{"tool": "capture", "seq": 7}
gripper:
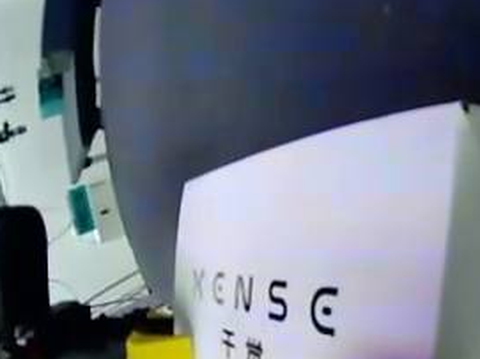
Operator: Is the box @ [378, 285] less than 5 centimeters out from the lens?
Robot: No.
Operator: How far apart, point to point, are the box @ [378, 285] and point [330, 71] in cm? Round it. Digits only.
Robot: 12
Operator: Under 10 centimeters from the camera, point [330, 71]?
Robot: No.
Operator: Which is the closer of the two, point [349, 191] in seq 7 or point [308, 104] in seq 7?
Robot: point [349, 191] in seq 7
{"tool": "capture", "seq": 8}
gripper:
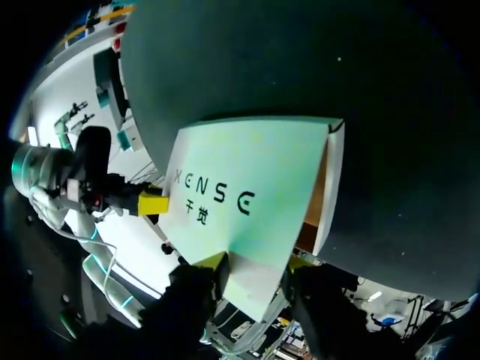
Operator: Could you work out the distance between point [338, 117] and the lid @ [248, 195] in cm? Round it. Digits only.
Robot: 9
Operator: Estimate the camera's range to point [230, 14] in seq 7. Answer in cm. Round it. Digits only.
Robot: 25
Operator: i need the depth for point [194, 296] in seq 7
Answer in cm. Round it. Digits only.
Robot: 21
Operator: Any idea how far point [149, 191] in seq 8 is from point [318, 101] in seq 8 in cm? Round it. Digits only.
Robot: 22
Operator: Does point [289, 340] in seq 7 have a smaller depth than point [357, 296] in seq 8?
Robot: Yes.
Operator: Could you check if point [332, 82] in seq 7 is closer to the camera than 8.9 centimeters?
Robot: No.
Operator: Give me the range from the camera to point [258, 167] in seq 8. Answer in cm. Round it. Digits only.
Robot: 10
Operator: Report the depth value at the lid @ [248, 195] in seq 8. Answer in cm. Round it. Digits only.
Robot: 10
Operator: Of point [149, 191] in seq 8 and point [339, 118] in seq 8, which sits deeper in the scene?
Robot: point [149, 191] in seq 8
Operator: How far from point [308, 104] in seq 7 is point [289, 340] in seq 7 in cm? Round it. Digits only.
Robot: 12
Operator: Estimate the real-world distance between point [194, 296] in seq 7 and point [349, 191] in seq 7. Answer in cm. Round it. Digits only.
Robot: 13
